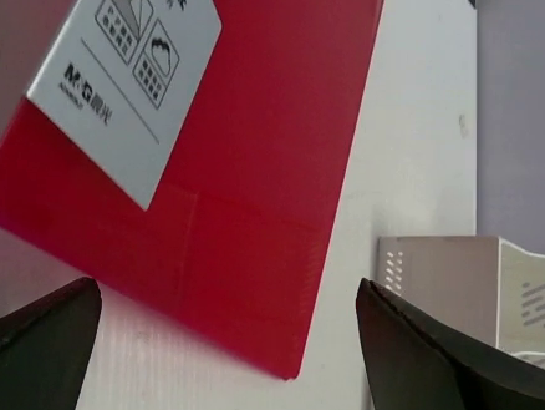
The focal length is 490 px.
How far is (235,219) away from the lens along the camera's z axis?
253mm

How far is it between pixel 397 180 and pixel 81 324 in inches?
13.35

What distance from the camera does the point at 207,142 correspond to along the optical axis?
234 millimetres

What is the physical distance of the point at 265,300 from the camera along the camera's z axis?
0.892 ft

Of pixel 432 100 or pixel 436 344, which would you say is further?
pixel 432 100

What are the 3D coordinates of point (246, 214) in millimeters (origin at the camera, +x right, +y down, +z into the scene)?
(-14, 6, 260)

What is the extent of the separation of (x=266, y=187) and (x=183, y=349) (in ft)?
0.327

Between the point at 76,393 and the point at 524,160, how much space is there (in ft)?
1.921

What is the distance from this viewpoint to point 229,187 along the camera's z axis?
24.9cm

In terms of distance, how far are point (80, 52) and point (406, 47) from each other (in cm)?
39.6

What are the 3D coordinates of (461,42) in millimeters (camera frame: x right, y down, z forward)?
(214, -184, 577)

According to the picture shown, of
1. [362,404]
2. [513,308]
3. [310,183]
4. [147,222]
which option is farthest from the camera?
[513,308]

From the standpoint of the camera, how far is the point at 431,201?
1.593 ft

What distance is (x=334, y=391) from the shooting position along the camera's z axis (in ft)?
1.081

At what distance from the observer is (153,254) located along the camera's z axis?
20.7 centimetres

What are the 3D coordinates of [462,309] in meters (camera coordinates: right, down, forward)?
(0.133, 0.073, 0.343)

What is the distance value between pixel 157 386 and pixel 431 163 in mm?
367

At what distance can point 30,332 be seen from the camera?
0.099 metres

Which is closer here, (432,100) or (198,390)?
(198,390)

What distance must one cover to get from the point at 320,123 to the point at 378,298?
8.11 inches

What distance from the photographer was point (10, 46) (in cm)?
16.8

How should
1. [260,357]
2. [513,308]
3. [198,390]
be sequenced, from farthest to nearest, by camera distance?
[513,308] > [260,357] > [198,390]

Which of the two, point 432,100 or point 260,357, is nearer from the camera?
point 260,357
